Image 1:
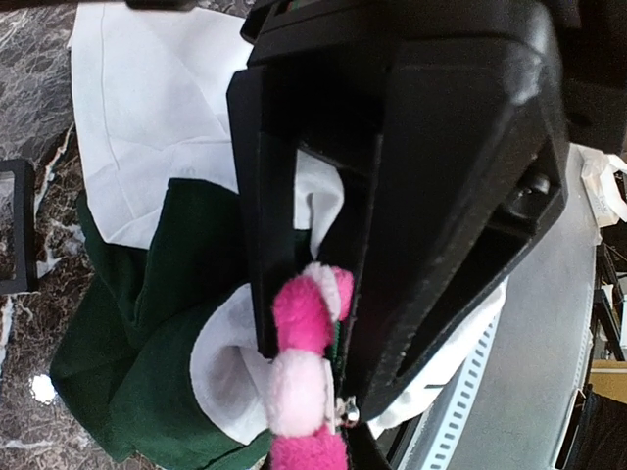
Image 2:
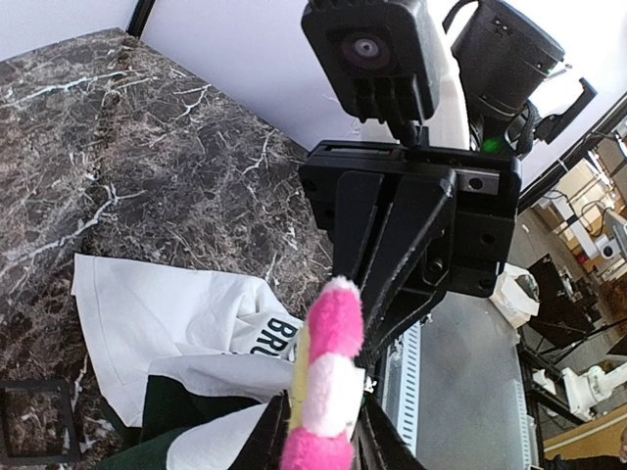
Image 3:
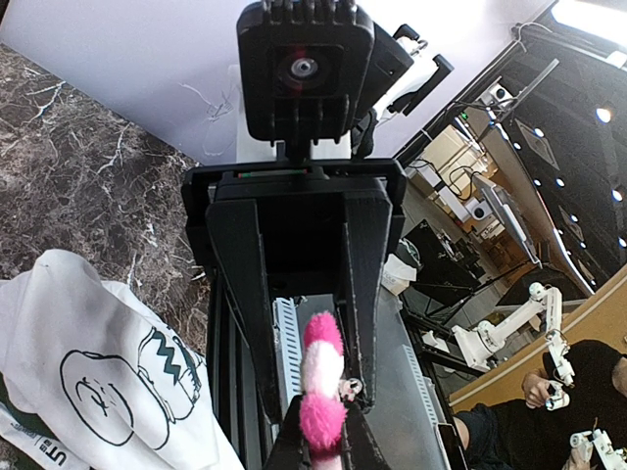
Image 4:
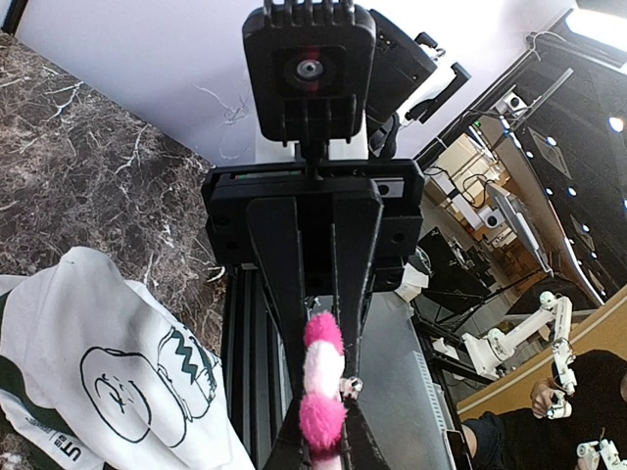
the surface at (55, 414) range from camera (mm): 158
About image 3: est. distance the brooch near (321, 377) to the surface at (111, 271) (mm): 367
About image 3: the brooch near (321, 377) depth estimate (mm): 79
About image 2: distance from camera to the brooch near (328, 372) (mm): 59
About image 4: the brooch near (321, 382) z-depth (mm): 79
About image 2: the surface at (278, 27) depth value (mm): 614
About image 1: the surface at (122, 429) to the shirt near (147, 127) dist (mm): 168
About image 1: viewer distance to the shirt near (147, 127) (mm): 176
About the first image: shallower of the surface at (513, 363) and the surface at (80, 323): surface at (80, 323)
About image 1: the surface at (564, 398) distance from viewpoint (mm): 410
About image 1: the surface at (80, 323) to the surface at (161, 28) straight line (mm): 188
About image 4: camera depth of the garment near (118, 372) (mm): 168
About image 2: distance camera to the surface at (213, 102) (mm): 612
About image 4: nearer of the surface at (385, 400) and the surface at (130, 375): surface at (130, 375)
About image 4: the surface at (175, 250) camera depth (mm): 450
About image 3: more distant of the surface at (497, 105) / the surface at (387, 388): surface at (497, 105)
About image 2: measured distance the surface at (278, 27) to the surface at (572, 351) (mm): 4044
